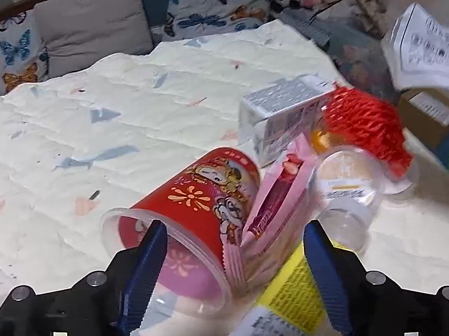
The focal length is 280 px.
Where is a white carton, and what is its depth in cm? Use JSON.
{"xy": [279, 116], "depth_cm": 24.8}
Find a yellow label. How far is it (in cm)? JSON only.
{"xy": [279, 304], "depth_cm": 13.1}
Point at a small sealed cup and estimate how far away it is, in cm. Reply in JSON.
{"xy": [347, 178], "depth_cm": 22.6}
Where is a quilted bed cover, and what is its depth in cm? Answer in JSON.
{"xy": [64, 142], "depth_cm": 31.2}
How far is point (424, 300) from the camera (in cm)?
6.1
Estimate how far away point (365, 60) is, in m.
0.950
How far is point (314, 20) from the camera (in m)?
1.273
